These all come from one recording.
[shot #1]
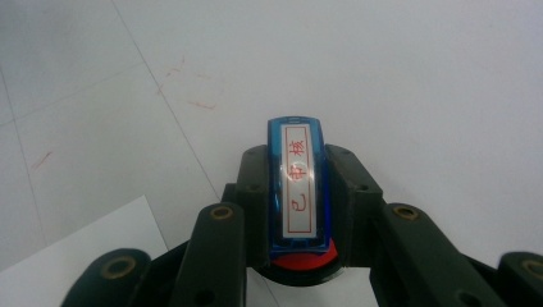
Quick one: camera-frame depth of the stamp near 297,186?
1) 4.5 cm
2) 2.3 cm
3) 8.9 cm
3
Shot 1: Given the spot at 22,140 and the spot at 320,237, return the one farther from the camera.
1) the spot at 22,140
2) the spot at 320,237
1
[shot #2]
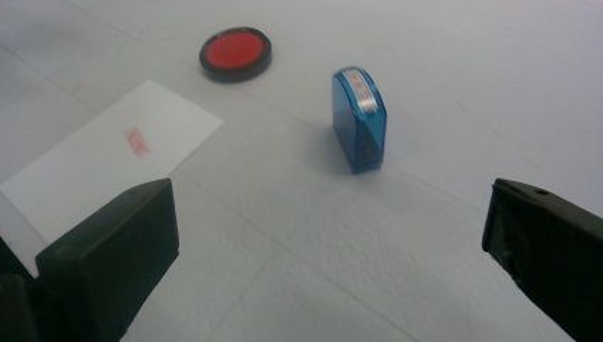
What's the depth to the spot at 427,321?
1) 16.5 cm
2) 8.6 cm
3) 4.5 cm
1
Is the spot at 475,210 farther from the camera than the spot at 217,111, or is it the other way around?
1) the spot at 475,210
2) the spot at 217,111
2
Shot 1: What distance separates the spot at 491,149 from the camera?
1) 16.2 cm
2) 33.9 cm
1
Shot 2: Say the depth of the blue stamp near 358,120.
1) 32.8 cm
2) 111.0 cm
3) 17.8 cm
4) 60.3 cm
3
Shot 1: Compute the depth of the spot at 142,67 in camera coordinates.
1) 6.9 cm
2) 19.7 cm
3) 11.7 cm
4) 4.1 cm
2
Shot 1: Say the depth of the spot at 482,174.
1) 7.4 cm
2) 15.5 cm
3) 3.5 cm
2
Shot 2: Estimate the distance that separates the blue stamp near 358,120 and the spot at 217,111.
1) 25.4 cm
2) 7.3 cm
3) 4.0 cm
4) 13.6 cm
4
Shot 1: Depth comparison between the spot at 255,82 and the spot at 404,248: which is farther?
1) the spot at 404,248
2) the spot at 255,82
2
